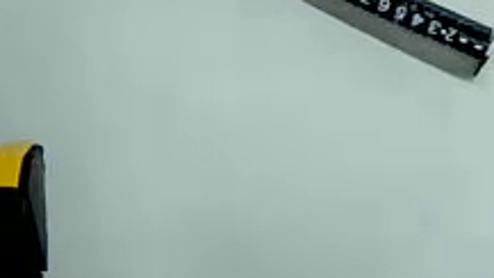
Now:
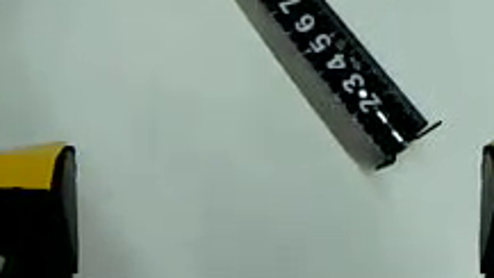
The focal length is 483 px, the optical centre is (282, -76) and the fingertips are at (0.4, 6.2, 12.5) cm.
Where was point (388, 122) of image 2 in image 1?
[469, 40]
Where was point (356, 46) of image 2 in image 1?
[424, 3]
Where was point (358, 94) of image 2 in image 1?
[441, 33]
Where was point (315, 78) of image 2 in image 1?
[411, 36]
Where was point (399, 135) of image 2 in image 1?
[479, 45]
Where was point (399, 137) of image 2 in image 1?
[480, 47]
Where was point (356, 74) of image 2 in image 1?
[433, 21]
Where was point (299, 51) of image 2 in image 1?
[392, 24]
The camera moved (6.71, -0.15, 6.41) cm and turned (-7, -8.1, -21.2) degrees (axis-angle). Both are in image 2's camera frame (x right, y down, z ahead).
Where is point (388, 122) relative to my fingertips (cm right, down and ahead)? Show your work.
In image 1: (469, 40)
Lens distortion: large, but it mostly cancels out here
Without the rotation = (469, 40) rotated by (7, 8.1, 21.2) degrees = (497, 59)
Disparity in x = 497 - 388 = 109 px
Pixels from centre = 497 - 282 = 215 px
Depth = (focal length * move right - pixels from centre * move ahead) / disparity = (483 * 6.71 - 215 * 6.41) / 109 = (3240.93 - 1378.15) / 109 = 1862.78 / 109 = 17.1 cm
Right of the camera ≈ 4.1 cm
Down from the camera ≈ 7.6 cm
Offset = (right, down, depth) - fingertips = (4.1, 7.6, 17.1) - (0.4, 6.2, 12.5) = (3.7, 1.4, 4.6) cm
Between the fingers? no
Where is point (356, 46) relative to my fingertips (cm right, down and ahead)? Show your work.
In image 1: (424, 3)
Lens distortion: small
Without the rotation = (424, 3) rotated by (7, 8.1, 21.2) degrees = (467, 7)
Disparity in x = 467 - 356 = 111 px
Pixels from centre = 467 - 282 = 185 px
Depth = (focal length * move right - pixels from centre * move ahead) / disparity = (483 * 6.71 - 185 * 6.41) / 111 = (3240.93 - 1185.85) / 111 = 2055.08 / 111 = 18.5 cm
Right of the camera = (x - centre x) * depth / focal length = (356 - 282) * 18.5 / 483 = 2.8 cm
Down from the camera = (y - centre y) * depth / focal length = (46 - (-76)) * 18.5 / 483 = 4.7 cm
Offset = (right, down, depth) - fingertips = (2.8, 4.7, 18.5) - (0.4, 6.2, 12.5) = (2.4, -1.5, 6.0) cm
Between the fingers? no
